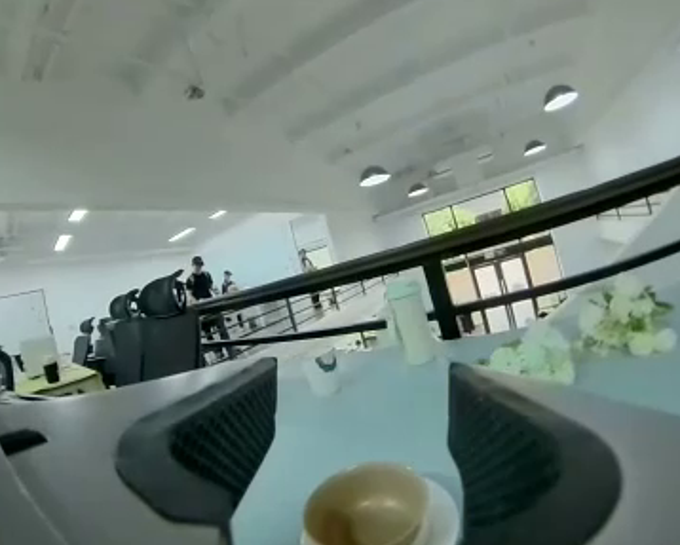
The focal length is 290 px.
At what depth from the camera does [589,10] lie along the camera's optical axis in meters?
2.089

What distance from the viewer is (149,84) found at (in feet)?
8.440

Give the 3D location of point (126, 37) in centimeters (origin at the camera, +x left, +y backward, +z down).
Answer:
(217.4, -187.4, -219.9)

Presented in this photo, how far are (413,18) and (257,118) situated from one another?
2773 mm

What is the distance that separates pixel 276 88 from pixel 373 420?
166.99 inches

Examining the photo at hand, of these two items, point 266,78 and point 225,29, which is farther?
point 266,78

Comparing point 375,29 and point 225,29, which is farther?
point 375,29

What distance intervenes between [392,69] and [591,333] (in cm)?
433.2

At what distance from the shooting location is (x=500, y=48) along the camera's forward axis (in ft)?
9.908

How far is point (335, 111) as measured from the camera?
168.39 inches

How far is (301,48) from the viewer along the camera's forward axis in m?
2.848

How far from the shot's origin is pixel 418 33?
2795 mm

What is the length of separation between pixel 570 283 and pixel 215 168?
4169mm

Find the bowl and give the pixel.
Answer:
(365, 509)

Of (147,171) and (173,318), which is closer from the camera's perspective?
(173,318)

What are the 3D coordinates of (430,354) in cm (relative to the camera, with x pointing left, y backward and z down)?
(-19.9, -62.8, 18.7)

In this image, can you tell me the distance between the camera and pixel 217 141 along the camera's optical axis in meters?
3.674

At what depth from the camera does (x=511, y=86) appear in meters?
3.847
